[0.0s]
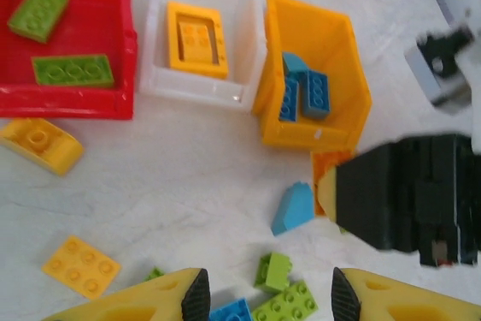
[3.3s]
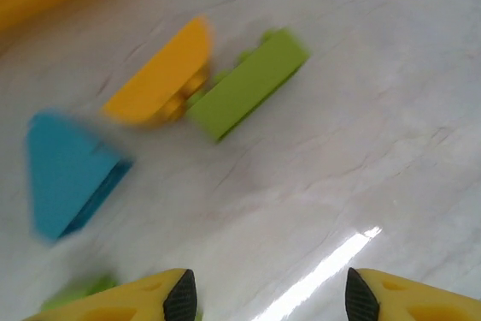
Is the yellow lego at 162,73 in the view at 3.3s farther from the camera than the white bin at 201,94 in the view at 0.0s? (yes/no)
no
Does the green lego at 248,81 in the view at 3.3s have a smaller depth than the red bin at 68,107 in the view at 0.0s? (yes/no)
yes
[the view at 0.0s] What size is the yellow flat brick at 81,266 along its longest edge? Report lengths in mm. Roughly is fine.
48
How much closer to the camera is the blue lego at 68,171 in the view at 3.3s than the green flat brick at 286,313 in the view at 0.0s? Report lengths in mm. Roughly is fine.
159
